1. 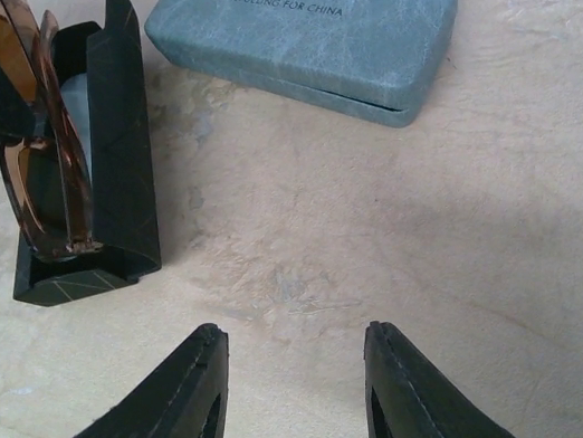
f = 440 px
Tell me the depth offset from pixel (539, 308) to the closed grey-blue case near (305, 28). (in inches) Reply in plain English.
The closed grey-blue case near (305, 28) sits 1.4 inches further back.
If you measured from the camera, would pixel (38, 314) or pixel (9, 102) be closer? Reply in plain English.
Pixel (9, 102) is the nearer one.
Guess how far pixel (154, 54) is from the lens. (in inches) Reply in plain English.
It's roughly 11.1 inches from the lens.
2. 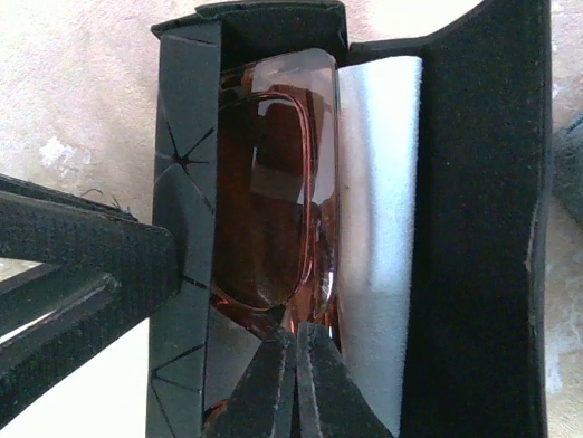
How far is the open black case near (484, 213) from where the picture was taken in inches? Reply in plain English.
It's roughly 3.3 inches from the lens.
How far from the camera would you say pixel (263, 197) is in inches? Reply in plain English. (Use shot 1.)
Estimated at 8.8 inches.
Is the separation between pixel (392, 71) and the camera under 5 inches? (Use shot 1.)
Nope.
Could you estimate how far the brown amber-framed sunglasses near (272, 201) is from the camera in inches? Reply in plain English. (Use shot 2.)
Close to 4.0 inches.
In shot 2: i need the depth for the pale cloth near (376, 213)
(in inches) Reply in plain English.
Roughly 4.0 inches.
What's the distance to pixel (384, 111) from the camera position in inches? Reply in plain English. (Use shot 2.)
Estimated at 4.0 inches.
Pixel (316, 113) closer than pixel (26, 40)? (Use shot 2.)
Yep.
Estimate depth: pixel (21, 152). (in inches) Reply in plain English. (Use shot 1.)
It's 7.8 inches away.
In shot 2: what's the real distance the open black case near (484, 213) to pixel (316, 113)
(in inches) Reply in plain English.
About 1.7 inches apart.
